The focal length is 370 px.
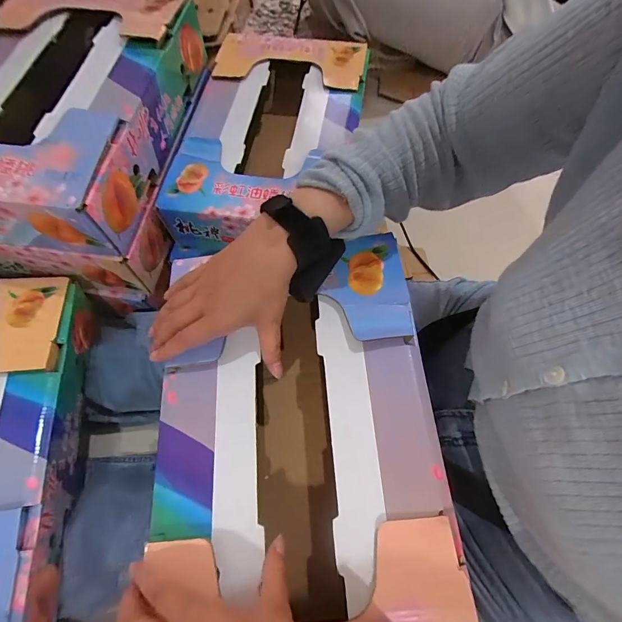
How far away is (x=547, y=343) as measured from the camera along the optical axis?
22.0cm

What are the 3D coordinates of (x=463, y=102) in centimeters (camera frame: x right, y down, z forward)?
(12.0, -16.4, 29.1)

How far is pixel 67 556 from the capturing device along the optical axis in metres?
0.395

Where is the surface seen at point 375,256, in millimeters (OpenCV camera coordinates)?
(69, -58, 391)

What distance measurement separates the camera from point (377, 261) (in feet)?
1.268

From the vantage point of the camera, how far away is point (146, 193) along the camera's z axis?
49.0cm

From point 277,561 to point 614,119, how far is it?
37.0 centimetres

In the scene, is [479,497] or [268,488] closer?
[479,497]

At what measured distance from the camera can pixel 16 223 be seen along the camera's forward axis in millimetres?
412

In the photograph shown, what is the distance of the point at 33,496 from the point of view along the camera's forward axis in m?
0.362

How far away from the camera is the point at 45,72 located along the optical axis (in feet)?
1.788

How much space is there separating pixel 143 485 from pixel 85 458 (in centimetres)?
11.4

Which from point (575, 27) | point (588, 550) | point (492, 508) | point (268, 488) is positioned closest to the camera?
point (588, 550)

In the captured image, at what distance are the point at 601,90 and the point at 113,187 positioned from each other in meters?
0.439

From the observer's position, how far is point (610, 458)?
0.181 metres

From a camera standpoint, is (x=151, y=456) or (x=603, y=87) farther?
(x=151, y=456)

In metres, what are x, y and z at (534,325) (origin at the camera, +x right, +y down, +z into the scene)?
(0.138, 0.009, 0.229)

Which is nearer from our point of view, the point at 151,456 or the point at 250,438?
the point at 250,438

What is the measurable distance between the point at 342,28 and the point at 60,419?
0.890m

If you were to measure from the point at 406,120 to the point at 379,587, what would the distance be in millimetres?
371

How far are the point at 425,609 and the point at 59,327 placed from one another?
1.546ft

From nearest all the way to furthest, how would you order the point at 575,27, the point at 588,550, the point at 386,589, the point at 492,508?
the point at 588,550, the point at 575,27, the point at 386,589, the point at 492,508

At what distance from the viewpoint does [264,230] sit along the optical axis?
30.7 cm
